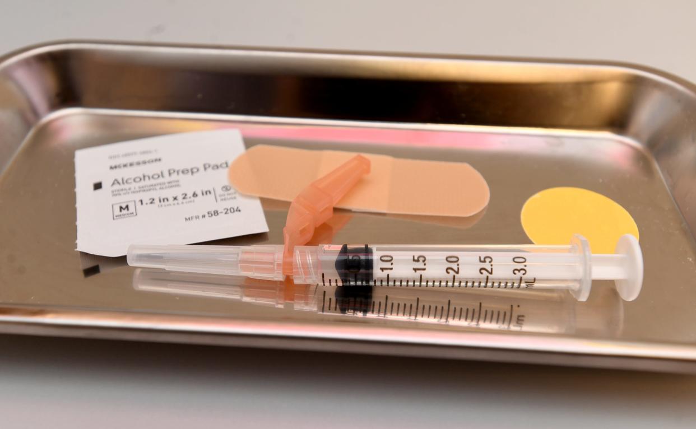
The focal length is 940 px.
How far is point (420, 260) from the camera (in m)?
0.238
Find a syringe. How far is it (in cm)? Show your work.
Position in the image: (416, 266)
Edge pixels: (127, 259), (642, 270)
Apparent size = sqrt((642 - 127)^2 + (270 - 259)^2) = 515 px
Actual size ≈ 13.1 cm
Distance from the camera = focal length * actual size / apparent size = 940 * 13.1 / 515 = 23.9 cm
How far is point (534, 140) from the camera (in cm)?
28.9
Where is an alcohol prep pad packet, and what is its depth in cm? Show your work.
Position in the image: (161, 193)
Edge pixels: (77, 200), (256, 197)
Apparent size = sqrt((256 - 77)^2 + (200 - 197)^2) = 179 px
Actual size ≈ 5.1 cm
Distance from the camera = focal length * actual size / apparent size = 940 * 5.1 / 179 = 26.8 cm
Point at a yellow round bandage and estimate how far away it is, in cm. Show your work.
Position in the image: (575, 218)
Edge pixels: (523, 211), (637, 227)
Apparent size = sqrt((637 - 523)^2 + (227 - 211)^2) = 115 px
Actual size ≈ 3.2 cm
Distance from the camera = focal length * actual size / apparent size = 940 * 3.2 / 115 = 26.2 cm
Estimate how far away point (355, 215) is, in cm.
26.4
